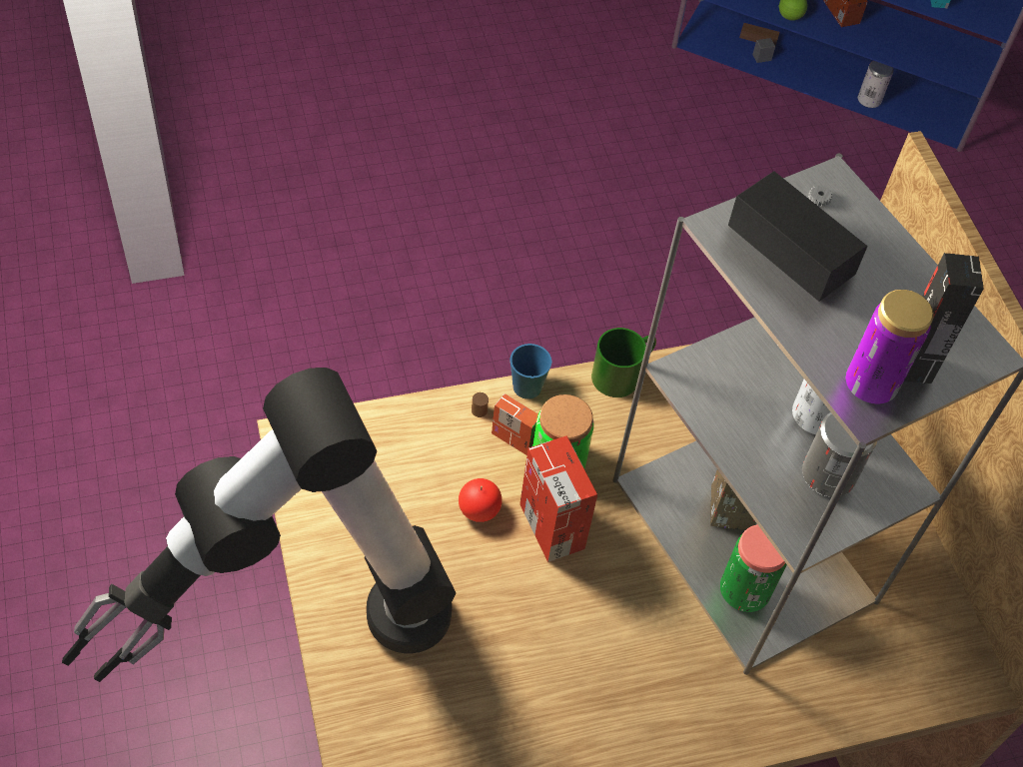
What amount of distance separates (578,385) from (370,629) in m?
0.56

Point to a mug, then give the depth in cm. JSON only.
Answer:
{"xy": [618, 362], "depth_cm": 239.4}

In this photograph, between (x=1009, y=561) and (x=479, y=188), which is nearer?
(x=1009, y=561)

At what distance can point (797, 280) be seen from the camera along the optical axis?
169.6 centimetres

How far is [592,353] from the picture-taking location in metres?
3.35

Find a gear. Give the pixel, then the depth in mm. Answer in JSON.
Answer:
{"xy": [820, 195], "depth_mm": 1784}

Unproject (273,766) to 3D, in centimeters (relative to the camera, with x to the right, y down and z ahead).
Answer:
(-46.0, 73.9, 273.9)

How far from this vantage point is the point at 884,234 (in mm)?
1755

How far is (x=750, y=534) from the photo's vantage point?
2053 mm

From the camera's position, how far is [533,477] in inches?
82.97

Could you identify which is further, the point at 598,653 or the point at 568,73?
the point at 568,73

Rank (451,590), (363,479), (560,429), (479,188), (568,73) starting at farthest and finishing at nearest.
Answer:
1. (568,73)
2. (479,188)
3. (560,429)
4. (451,590)
5. (363,479)

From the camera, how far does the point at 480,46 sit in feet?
12.86

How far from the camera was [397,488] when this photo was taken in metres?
2.23

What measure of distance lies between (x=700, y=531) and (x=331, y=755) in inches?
26.01

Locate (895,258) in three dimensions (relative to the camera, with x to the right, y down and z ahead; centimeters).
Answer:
(46.9, -15.3, 173.4)

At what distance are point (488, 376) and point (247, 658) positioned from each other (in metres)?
0.86

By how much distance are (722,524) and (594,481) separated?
212 millimetres

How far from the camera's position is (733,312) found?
3450 millimetres
